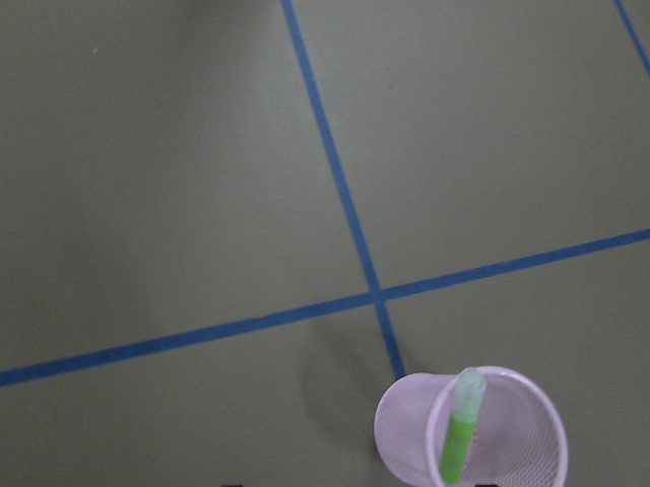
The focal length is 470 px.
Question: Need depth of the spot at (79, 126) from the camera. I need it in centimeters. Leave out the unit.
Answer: 36.1

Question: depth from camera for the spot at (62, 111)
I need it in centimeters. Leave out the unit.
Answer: 36.1

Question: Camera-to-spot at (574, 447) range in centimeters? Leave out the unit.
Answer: 38.6

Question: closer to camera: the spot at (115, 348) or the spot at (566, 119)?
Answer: spot at (115, 348)

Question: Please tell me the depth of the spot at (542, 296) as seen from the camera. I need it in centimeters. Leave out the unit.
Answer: 41.7

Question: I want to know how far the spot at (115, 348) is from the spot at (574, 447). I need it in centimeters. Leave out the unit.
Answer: 36.8

